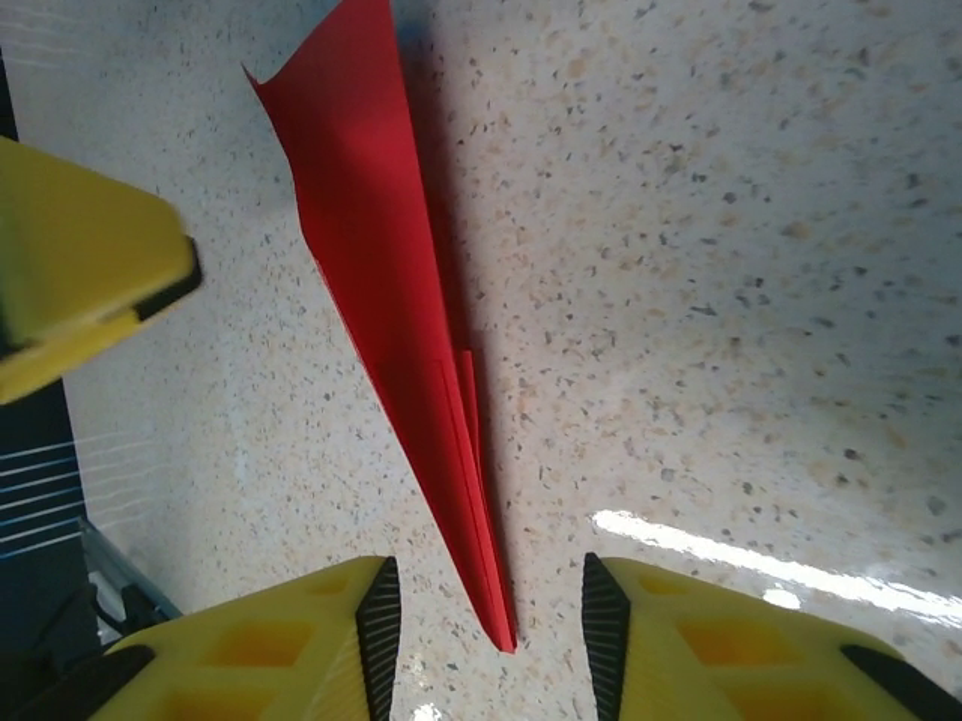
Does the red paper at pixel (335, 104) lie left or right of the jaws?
Left.
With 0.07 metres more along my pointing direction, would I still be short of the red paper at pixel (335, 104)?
Yes.
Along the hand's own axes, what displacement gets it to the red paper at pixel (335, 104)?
Left by 0.048 metres / up by 0.065 metres / forward by 0.131 metres.
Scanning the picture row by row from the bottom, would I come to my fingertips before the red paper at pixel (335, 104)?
Yes.
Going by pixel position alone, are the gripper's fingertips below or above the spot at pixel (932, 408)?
Below.
